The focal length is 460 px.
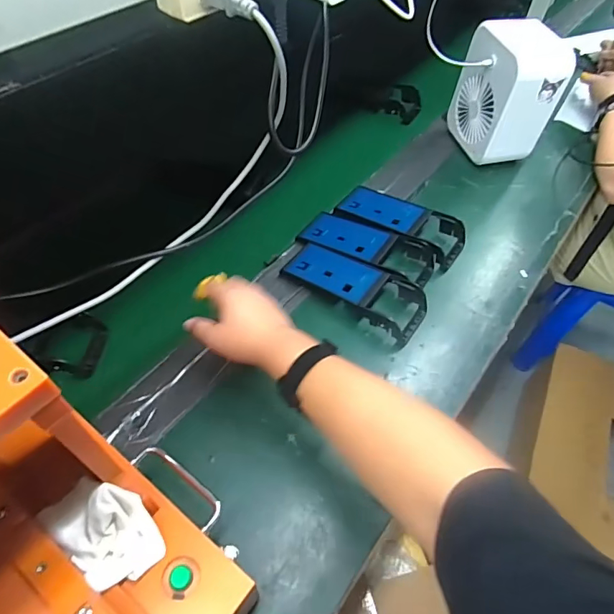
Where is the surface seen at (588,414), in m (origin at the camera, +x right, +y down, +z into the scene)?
(0.674, 0.258, 1.097)

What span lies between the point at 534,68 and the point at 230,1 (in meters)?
0.633

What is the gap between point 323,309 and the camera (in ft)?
2.179

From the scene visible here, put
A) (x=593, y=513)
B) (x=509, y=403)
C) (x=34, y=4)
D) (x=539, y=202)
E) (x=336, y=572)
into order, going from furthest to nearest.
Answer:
1. (x=509, y=403)
2. (x=593, y=513)
3. (x=539, y=202)
4. (x=336, y=572)
5. (x=34, y=4)

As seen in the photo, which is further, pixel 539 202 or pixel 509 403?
pixel 509 403

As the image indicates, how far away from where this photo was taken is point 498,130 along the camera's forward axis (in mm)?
827

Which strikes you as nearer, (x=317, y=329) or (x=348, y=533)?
(x=348, y=533)

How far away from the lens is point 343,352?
0.629m

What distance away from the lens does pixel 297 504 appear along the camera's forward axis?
1.680 ft

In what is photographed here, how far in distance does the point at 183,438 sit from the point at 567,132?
3.356 feet

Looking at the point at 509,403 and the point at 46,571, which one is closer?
the point at 46,571

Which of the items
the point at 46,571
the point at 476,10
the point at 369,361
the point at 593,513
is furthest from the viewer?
the point at 476,10

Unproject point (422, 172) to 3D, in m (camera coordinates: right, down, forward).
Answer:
(0.223, -0.260, 0.884)

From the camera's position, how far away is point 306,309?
66.2 centimetres

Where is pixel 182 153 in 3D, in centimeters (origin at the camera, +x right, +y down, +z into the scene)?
(-25.4, -31.2, 93.7)

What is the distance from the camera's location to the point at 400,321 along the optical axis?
2.235 ft

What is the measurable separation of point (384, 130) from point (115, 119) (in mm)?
558

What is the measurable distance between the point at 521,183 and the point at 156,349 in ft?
2.432

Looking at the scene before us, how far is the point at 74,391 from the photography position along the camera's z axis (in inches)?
22.31

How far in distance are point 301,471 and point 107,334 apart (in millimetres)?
323

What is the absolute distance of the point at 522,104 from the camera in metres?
0.794

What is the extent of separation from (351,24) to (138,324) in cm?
94.4

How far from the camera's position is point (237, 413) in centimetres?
56.1
